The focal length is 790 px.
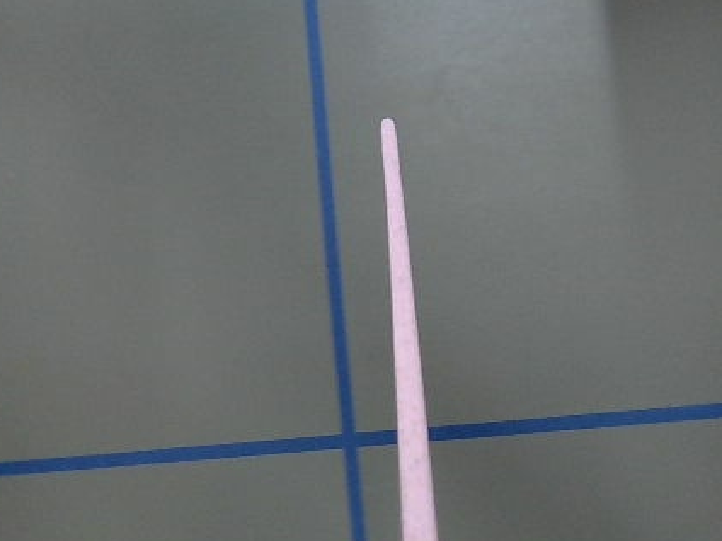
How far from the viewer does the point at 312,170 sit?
0.577 metres

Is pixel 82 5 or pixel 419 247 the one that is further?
pixel 82 5

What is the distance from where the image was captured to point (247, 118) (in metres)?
0.584

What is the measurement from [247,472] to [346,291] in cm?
14.8

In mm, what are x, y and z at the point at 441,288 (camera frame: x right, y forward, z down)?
(58, 561, 13)

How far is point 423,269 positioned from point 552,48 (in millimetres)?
185

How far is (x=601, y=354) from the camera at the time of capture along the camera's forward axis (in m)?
0.548

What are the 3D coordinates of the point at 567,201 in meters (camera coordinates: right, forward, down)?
(0.146, 0.554, -0.049)

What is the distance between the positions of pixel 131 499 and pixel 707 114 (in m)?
0.495

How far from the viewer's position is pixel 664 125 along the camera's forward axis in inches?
21.66

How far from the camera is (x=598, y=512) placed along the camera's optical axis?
21.47 inches

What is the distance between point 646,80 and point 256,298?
1.049 ft

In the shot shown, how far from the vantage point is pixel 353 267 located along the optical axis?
570 mm

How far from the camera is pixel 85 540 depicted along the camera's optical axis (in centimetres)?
58.3

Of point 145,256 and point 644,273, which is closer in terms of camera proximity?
point 644,273

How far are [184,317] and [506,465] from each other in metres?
0.253

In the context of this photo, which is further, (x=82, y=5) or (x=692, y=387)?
(x=82, y=5)

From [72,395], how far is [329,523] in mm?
212

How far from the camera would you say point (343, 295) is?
57.0 centimetres

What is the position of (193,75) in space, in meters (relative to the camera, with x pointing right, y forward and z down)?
(-0.127, 0.589, -0.148)

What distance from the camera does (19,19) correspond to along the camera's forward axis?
60.6 cm
